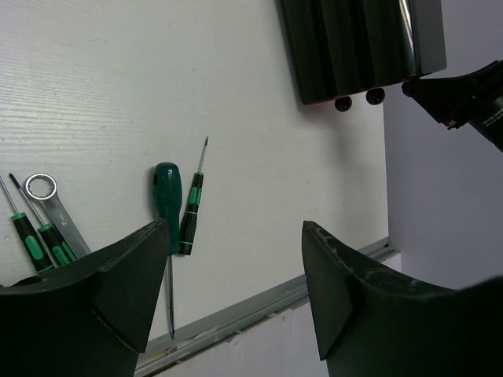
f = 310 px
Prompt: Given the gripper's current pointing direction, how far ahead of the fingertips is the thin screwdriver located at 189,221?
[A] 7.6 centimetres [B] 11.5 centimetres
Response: B

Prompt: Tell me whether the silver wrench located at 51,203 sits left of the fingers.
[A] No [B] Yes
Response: B

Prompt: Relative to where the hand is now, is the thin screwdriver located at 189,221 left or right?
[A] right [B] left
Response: B

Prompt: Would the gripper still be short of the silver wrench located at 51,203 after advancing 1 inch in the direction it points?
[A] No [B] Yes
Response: B

